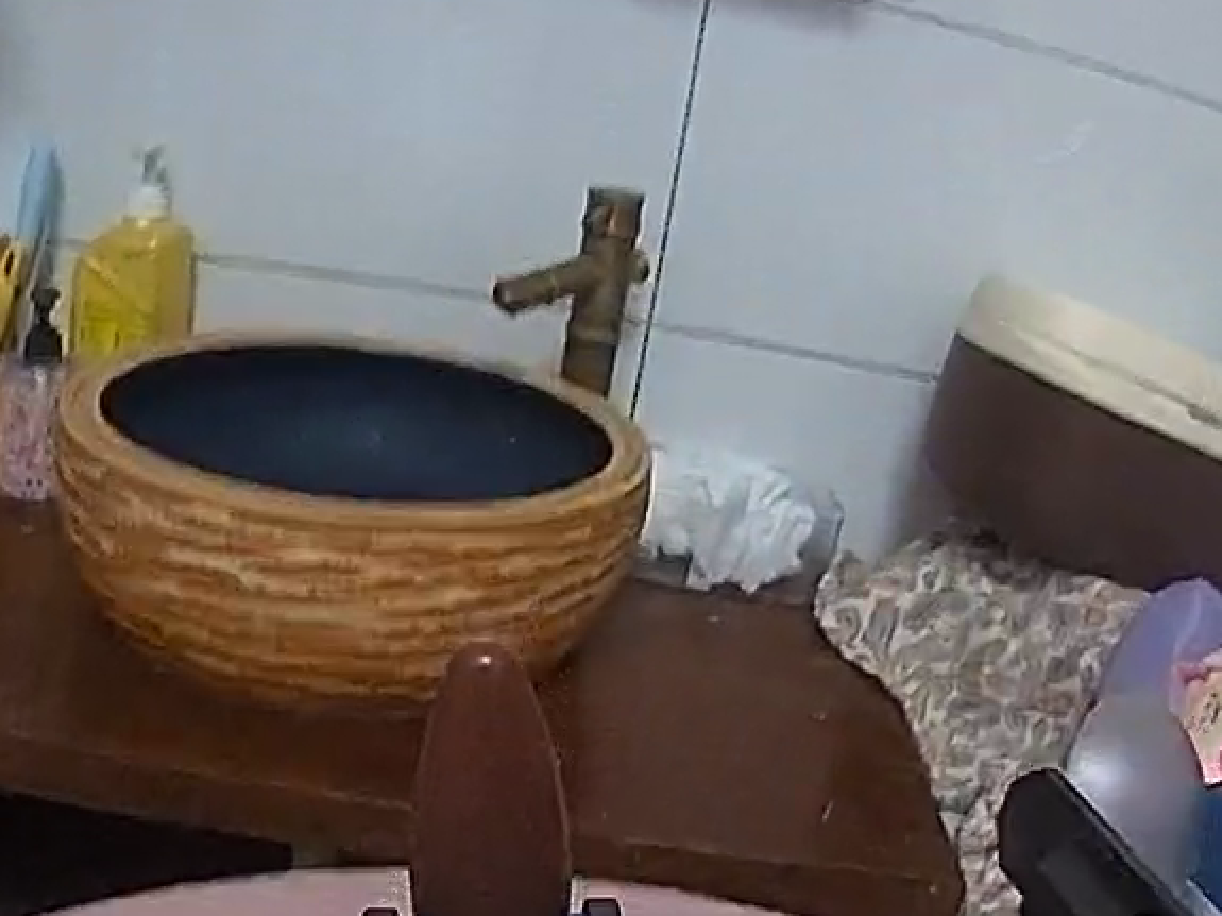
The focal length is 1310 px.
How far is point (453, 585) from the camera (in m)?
0.695
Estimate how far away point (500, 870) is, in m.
0.118
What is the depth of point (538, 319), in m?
1.047
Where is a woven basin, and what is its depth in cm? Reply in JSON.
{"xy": [294, 515], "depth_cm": 66.3}
